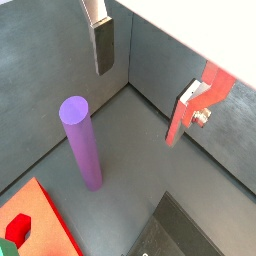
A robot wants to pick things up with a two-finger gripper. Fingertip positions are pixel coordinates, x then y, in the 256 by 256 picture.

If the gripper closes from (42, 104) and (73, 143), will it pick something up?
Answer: No

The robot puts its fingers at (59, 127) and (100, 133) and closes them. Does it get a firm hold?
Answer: Yes

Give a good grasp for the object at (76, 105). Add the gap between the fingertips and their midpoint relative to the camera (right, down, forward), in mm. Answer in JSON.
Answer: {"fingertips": [[58, 141], [100, 121]], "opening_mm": 55, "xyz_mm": [-58, 2, 200]}

